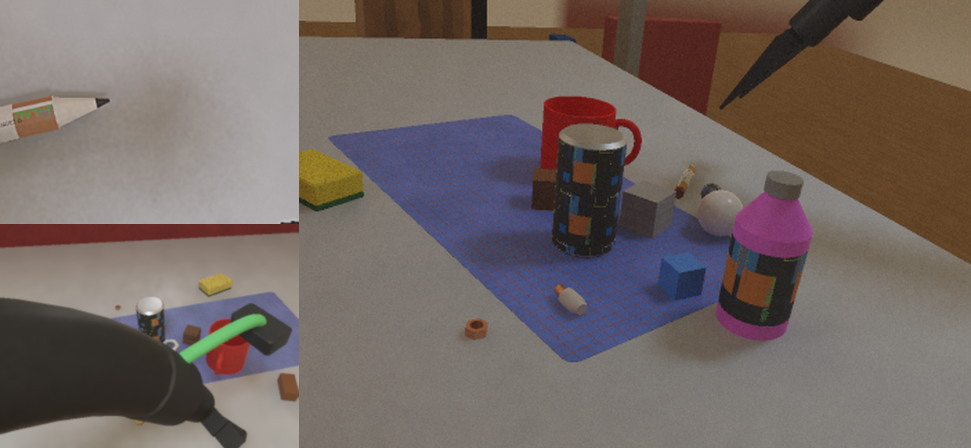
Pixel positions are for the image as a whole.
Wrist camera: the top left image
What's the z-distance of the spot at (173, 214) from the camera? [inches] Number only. 10
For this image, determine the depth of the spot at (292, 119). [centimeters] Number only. 27
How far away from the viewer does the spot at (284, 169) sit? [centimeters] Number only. 26
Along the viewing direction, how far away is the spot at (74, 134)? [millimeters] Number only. 263
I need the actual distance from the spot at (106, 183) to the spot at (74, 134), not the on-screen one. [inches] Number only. 1
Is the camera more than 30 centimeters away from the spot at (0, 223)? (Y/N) N.
